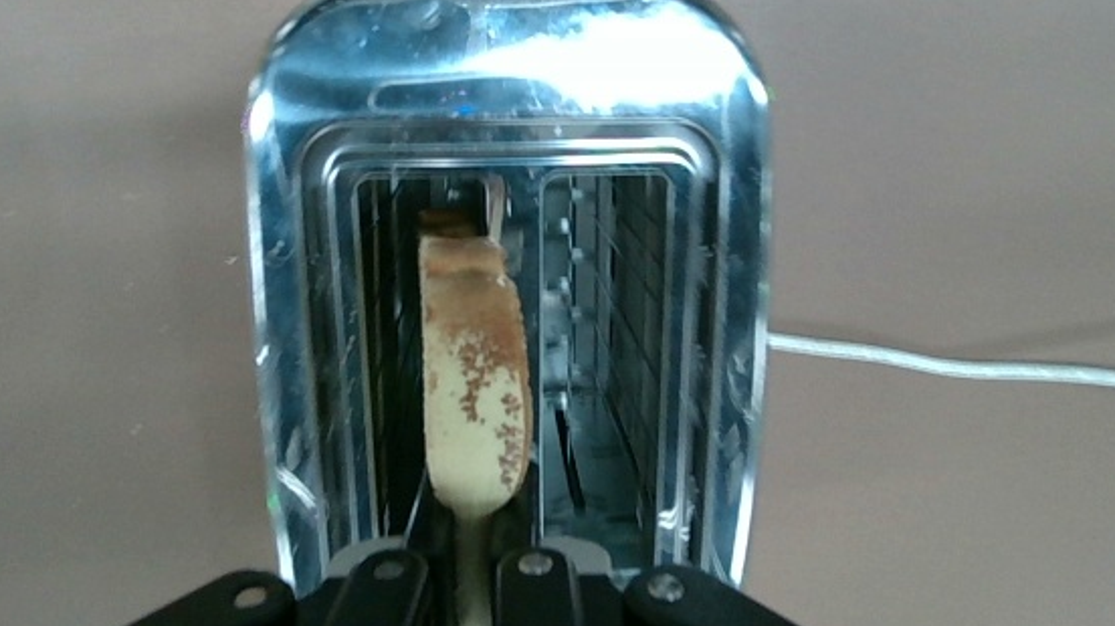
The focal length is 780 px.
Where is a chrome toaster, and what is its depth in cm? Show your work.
Location: (588, 95)
Opposite edges: (253, 282), (763, 268)
Size in the image = √((763 - 253)² + (282 - 268)²) = 510 px
Actual size ≈ 14.7 cm
Depth = focal length × actual size / size in the image = 780 × 14.7 / 510 = 22.5 cm
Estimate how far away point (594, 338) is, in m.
0.37
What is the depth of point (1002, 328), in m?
0.43
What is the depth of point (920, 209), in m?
0.41
